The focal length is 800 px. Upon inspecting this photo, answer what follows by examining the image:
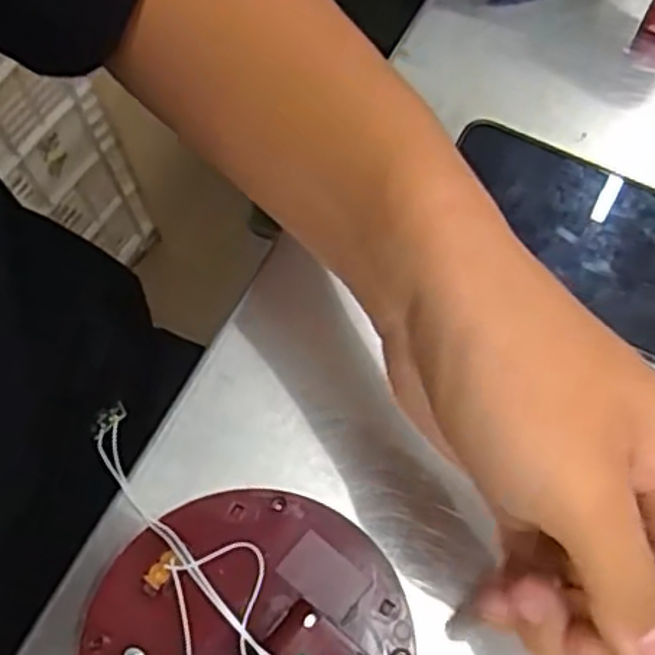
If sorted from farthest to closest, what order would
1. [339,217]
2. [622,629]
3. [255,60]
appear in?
[255,60], [339,217], [622,629]

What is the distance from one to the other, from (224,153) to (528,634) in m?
0.204

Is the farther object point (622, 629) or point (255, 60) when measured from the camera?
point (255, 60)

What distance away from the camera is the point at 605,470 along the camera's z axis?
193 millimetres

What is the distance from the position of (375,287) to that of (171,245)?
3.302 ft

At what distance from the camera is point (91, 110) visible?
37.01 inches

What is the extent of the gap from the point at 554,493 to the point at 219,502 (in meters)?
0.158

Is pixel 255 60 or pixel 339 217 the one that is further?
pixel 255 60

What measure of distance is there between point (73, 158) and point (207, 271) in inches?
11.52

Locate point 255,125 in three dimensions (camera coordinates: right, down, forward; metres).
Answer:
(-0.026, -0.072, 0.298)

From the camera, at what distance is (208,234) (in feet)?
3.925

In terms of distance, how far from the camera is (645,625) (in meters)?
0.204

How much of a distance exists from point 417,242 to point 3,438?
9.13 inches

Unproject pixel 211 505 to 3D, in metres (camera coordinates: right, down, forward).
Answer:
(-0.046, 0.070, 0.314)

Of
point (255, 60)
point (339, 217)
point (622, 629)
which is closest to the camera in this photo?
point (622, 629)

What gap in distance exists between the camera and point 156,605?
0.979 feet

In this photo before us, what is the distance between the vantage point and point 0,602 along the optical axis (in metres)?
0.356

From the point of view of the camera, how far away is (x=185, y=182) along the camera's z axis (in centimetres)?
116.2

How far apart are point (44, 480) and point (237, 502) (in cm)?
10.6

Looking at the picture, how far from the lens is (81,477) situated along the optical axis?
366mm

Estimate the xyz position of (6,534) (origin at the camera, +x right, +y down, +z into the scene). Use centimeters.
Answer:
(-14.5, 9.4, 36.2)

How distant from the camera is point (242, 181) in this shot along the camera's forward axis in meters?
0.314
